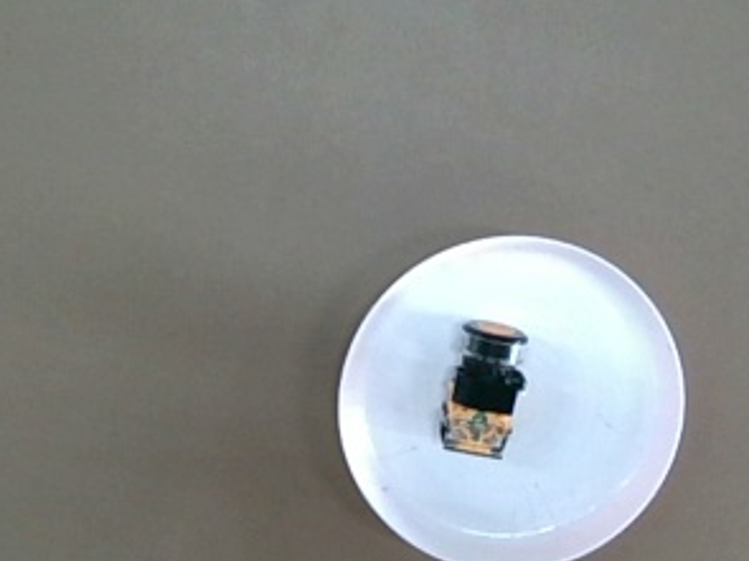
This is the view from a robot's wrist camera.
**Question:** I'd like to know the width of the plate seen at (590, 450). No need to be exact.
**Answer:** 19 cm

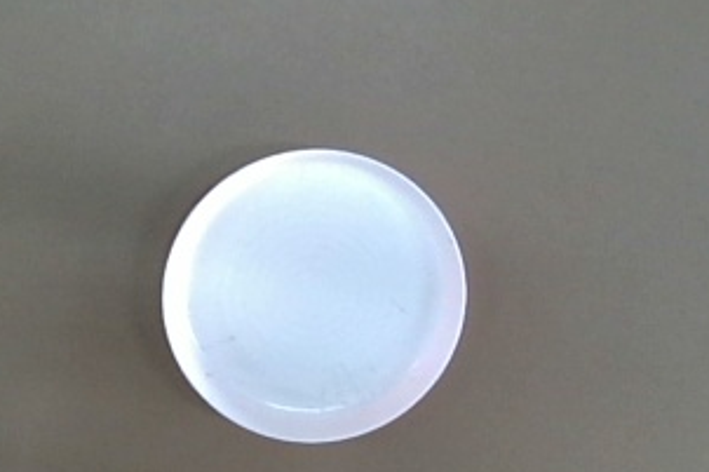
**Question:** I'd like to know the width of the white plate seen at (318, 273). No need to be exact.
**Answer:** 18 cm

